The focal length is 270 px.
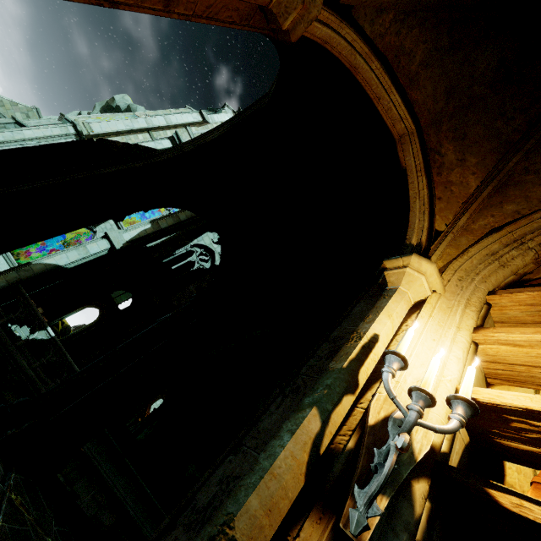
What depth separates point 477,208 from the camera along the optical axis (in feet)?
9.81

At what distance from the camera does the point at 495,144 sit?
3.21 meters

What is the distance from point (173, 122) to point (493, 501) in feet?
87.2

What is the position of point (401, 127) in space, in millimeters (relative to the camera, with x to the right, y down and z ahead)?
(1445, -1585, 2992)

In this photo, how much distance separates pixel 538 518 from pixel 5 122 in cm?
2406

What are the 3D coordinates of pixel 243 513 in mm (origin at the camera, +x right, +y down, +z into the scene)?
(-102, 927, 1032)

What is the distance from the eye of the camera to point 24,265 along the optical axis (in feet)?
35.8

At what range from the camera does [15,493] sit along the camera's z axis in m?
2.79

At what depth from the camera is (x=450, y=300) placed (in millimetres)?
2193

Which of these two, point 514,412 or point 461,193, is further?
point 461,193

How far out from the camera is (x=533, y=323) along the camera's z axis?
2150mm

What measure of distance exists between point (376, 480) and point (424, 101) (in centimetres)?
382

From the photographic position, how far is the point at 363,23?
8.42 feet

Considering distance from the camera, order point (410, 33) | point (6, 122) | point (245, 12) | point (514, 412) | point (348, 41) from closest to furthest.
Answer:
point (514, 412), point (245, 12), point (348, 41), point (410, 33), point (6, 122)

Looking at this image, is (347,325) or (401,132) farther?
(401,132)

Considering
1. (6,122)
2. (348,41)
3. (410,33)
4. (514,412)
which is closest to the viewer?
(514,412)

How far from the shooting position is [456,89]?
10.5ft

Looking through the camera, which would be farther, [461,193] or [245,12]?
[461,193]

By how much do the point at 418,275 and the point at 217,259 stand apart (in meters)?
21.5

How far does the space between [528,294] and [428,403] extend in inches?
62.3

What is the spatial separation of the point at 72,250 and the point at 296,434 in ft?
45.6

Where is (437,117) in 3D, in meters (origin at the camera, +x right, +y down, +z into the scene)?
(2.05, -1.88, 3.33)

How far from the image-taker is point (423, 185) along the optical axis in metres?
2.91
